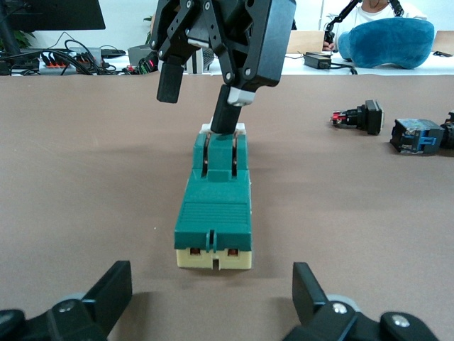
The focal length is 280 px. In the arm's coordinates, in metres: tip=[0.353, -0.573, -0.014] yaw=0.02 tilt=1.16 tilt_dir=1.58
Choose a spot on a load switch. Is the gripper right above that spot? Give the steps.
Load switch: at (213, 207)
Going straight down, the gripper lands at: (211, 277)
Gap right in the picture ≈ 0.001 m
Gap up in the picture ≈ 0.022 m
Picture right, in the arm's axes = (cos(yaw), sin(yaw)) = (cos(0.02), sin(0.02)) = (1.000, 0.020)
Picture up, in the arm's axes = (-sin(yaw), cos(yaw)) = (-0.020, 1.000)
Move = gap right · picture right + gap up · picture up = 0.001 · (1.000, 0.020) + 0.022 · (-0.020, 1.000) = (0.001, 0.022) m
Goal = tip + move = (0.353, -0.573) + (0.001, 0.022) = (0.354, -0.551) m
Length of the move = √(0.001² + 0.022²) = 0.022 m
Lined up (within 0.02 m)? 0.022 ≥ 0.02, so no
